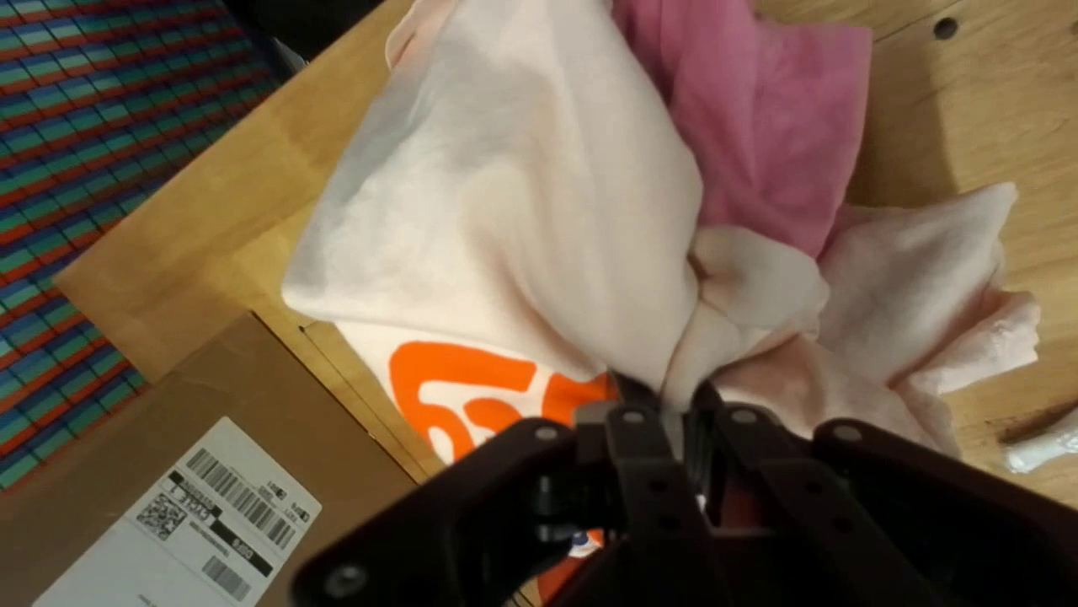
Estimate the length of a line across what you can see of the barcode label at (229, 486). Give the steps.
Physical span ≈ 9.1 cm
Opposite edges: (194, 455), (290, 540)
Span in pixels = √((290 − 194)² + (540 − 455)²) = 128 px
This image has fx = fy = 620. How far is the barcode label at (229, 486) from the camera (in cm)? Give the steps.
Distance from the camera = focal length × physical span / span in pixels = 620 × 9.1 / 128 = 44.1 cm
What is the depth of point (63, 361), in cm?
80.9
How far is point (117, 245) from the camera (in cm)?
52.3
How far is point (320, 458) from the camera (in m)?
0.500
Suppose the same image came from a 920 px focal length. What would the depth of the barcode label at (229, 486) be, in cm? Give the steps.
Distance from the camera = focal length × physical span / span in pixels = 920 × 9.1 / 128 = 65.4 cm
